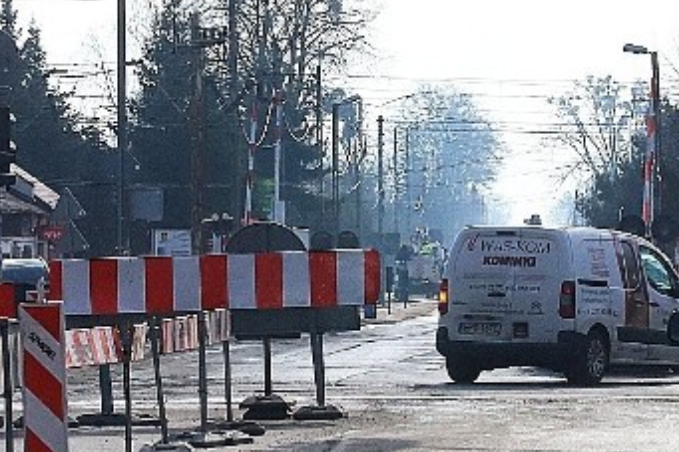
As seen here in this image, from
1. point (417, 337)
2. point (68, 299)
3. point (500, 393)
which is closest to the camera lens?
point (68, 299)

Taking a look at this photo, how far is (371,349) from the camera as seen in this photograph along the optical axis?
48.1 meters

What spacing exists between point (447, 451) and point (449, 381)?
13108mm

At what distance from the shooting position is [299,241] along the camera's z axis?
31.5 m

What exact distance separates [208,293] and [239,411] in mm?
3195

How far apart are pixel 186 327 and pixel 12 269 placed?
3169 centimetres

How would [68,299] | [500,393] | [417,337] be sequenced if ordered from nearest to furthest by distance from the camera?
[68,299], [500,393], [417,337]

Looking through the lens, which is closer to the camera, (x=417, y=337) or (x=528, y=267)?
(x=528, y=267)

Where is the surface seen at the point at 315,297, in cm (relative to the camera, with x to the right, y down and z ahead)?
(-22, 67, 2366)

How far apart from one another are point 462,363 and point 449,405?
5142 millimetres

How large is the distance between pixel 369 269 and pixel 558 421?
7.83ft

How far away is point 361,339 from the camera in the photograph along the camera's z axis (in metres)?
56.0

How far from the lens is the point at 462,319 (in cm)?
3281

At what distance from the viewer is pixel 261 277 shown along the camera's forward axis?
76.1ft

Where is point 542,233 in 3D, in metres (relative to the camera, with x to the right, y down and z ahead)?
(2.64, 0.10, 32.74)

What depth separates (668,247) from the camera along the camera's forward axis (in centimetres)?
7984

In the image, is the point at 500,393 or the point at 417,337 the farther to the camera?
the point at 417,337

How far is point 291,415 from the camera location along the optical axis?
2485 cm

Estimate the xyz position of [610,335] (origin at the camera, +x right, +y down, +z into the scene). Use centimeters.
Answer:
(358, 145, 3331)

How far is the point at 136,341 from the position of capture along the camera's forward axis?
77.8 ft

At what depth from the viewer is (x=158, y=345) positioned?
75.3 ft

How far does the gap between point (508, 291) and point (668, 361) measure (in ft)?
12.0

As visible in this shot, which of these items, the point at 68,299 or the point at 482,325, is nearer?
the point at 68,299
